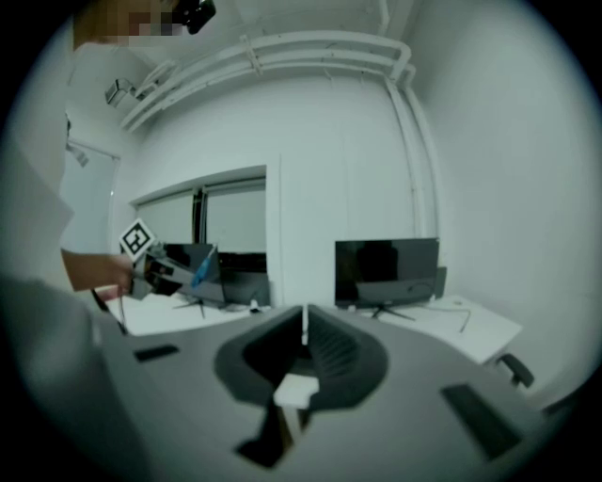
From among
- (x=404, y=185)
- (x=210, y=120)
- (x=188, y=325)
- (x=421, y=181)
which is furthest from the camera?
(x=210, y=120)

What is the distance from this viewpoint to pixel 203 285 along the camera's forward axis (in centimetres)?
76.4

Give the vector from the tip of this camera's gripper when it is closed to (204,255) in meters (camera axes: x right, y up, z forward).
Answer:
(-0.578, -0.048, 0.623)

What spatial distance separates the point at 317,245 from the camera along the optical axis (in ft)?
3.154

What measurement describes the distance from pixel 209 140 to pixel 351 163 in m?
1.317

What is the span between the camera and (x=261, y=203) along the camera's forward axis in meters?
1.176

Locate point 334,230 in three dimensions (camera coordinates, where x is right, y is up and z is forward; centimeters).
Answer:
(20.4, 5.6, 95.3)

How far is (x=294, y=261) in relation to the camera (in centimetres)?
97.2

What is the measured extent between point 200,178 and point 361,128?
1.422 metres

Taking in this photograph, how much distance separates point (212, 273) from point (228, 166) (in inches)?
32.44

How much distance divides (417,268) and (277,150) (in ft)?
4.017

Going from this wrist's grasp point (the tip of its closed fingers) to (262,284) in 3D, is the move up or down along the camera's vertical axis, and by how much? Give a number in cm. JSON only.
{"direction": "down", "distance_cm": 25.0}

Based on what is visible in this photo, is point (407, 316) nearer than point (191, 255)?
Yes

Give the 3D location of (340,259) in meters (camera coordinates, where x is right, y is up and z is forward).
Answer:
(0.187, -0.108, 0.709)

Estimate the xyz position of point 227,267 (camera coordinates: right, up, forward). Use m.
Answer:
(-0.709, -0.271, 1.196)

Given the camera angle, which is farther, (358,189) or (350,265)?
(358,189)

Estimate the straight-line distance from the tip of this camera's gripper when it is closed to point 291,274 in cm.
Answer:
89.5

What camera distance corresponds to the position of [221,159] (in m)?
1.030

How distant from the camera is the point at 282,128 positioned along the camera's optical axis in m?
0.974

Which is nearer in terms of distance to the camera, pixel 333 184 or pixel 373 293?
pixel 373 293

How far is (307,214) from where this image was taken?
96.4 centimetres

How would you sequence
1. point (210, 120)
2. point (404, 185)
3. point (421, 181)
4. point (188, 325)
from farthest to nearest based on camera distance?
point (210, 120) → point (404, 185) → point (421, 181) → point (188, 325)

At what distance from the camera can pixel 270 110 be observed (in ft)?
3.229

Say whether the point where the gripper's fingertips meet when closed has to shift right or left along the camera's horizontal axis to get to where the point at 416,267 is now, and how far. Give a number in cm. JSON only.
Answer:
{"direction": "right", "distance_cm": 62.5}

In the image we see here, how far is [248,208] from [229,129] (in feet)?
2.560

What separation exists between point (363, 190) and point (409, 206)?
1.260ft

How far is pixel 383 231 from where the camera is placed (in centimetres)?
92.8
